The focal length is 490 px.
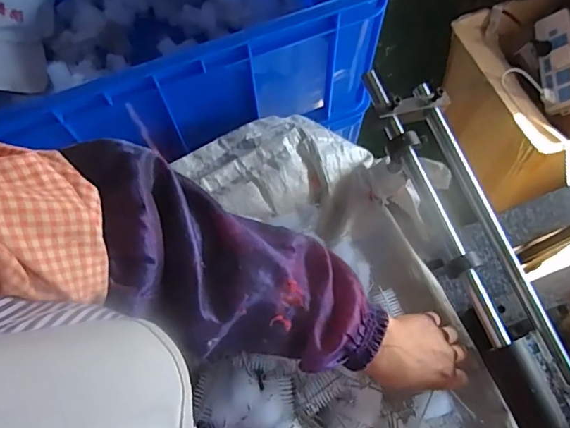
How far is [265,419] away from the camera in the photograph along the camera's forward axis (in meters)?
0.41

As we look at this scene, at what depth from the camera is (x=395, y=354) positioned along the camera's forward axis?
15.55 inches

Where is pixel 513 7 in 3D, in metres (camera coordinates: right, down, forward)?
(0.567, -0.508, 1.249)

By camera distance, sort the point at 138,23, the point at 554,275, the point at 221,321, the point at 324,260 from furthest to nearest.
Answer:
the point at 138,23 → the point at 554,275 → the point at 324,260 → the point at 221,321

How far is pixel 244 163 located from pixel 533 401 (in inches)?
16.09

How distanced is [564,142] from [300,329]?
0.89 metres

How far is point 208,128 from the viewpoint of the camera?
2.286ft

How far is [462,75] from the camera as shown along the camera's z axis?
1204mm

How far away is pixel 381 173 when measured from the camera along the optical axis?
22.46 inches

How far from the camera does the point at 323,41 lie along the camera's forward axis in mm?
692

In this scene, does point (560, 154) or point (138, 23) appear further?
point (560, 154)

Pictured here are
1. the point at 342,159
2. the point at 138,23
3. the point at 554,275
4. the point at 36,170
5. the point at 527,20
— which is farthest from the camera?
the point at 527,20

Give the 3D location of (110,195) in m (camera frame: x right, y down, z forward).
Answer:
(-0.106, -0.010, 0.308)

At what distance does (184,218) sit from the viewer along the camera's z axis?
0.33m

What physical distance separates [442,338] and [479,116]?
2.769 ft

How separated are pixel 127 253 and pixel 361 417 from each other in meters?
0.27

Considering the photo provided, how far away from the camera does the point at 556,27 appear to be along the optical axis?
1.20m

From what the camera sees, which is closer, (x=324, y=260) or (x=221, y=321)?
(x=221, y=321)

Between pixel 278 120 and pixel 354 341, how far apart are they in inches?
14.41

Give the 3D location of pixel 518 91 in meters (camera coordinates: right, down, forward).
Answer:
(0.550, -0.287, 1.166)

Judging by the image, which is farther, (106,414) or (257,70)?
(257,70)

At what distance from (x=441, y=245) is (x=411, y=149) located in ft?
0.43

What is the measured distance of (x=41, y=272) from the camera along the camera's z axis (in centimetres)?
26.0
